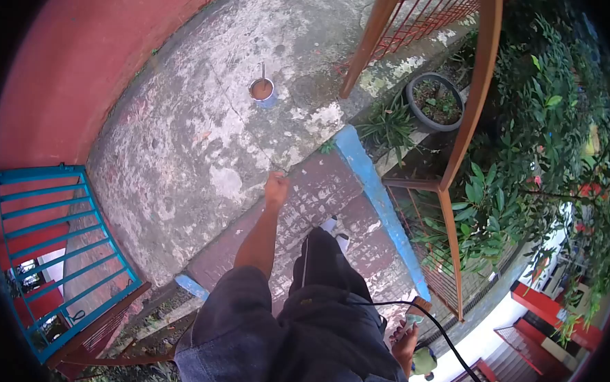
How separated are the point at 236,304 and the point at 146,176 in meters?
1.13

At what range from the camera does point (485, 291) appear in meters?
2.68

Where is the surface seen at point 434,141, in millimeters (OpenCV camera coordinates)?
(1135, -431, 1579)

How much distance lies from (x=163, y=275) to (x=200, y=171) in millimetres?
721

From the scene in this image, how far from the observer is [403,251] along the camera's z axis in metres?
1.66

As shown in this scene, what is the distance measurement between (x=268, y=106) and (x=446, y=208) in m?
0.86

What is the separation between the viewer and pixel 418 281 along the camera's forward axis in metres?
1.95

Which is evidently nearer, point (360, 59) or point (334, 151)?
point (360, 59)

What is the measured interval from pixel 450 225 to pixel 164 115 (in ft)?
4.78

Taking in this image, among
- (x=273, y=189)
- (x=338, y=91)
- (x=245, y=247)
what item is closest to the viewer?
(x=245, y=247)

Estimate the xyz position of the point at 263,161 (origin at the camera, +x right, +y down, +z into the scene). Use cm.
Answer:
(-18.5, -13.3, 93.5)

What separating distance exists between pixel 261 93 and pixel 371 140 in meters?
1.04

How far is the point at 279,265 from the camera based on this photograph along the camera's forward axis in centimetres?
146.7

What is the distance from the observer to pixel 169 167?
3.082 feet

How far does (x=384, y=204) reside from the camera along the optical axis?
136.2cm

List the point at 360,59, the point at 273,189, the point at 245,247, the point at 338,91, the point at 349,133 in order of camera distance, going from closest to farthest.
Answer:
the point at 245,247 < the point at 360,59 < the point at 273,189 < the point at 338,91 < the point at 349,133

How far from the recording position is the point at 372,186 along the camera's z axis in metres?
1.24

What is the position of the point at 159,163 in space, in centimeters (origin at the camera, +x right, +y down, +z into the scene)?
(-78.4, -14.5, 93.4)

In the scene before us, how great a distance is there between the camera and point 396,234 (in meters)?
1.54

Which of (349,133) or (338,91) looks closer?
(338,91)

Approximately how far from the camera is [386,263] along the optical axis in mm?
1766

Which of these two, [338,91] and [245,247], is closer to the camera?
[245,247]

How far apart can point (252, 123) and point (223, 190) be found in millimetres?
340
